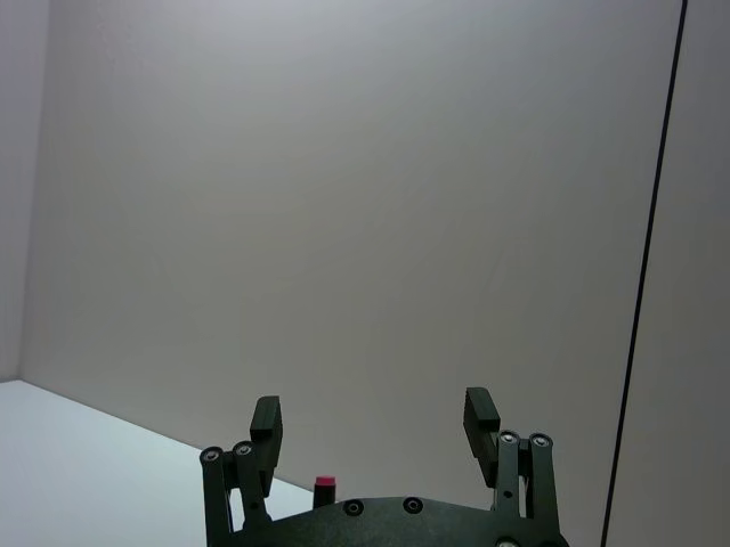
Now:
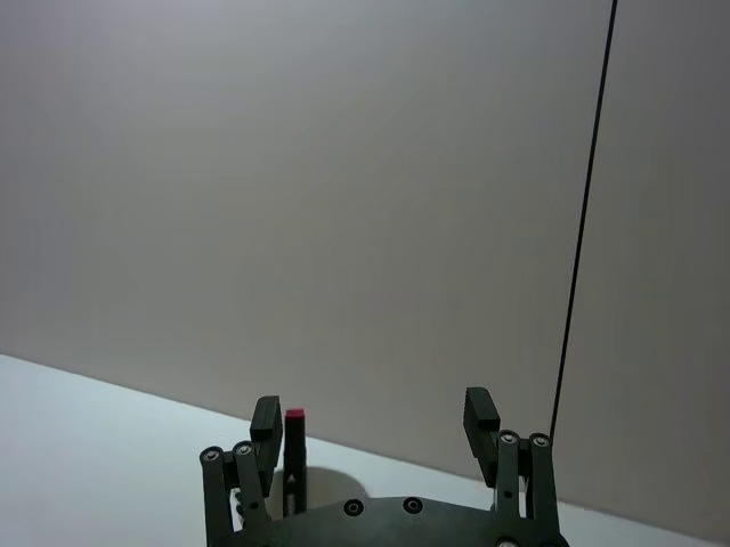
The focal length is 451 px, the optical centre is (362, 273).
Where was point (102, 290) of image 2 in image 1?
[139, 329]
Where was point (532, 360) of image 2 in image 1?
[584, 437]
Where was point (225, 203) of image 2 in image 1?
[266, 250]
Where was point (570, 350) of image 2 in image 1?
[629, 428]
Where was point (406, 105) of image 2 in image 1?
[455, 161]
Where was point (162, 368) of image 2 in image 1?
[189, 414]
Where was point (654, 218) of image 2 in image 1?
[725, 288]
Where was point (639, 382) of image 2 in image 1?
[712, 473]
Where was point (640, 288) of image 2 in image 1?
[710, 365]
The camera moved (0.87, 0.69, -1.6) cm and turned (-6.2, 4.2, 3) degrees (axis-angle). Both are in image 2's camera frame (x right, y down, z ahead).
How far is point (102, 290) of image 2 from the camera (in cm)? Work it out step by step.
Same point in image 1: (139, 329)
Lens distortion: small
Corrected for the turn = (139, 329) rotated by (6.2, -4.2, -3) degrees = (101, 294)
Disparity in y = 294 − 290 = 4 px, too small to triangulate
Estimated depth ≈ 67.7 cm
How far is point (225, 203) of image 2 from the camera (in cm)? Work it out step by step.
Same point in image 1: (266, 250)
Lens distortion: small
Corrected for the turn = (266, 250) rotated by (6.2, -4.2, -3) degrees = (227, 206)
Disparity in y = 206 − 203 = 3 px, too small to triangulate
Estimated depth ≈ 58.3 cm
